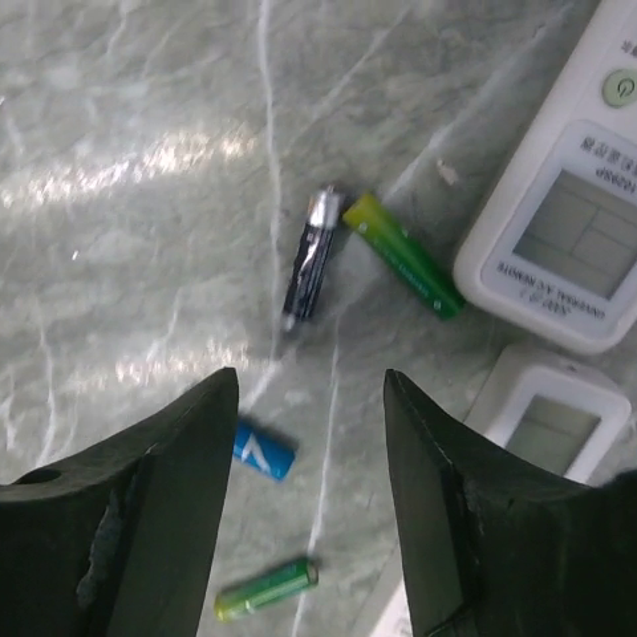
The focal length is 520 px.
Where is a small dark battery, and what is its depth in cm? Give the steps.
Pixel: (327, 202)
Edge pixels: (295, 325), (332, 185)
Span in pixels = sqrt((332 - 295)**2 + (325 - 185)**2) = 145 px
Actual span ~ 4.2 cm
Depth = focal length * actual span / span in pixels = 520 * 4.2 / 145 = 15.1 cm
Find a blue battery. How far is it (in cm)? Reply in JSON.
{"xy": [256, 450], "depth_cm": 17.2}
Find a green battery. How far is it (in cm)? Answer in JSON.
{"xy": [292, 577], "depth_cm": 19.3}
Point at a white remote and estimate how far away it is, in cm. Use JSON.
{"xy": [625, 165], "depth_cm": 12.1}
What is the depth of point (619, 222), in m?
0.126
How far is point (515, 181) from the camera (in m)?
0.125
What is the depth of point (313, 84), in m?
0.140
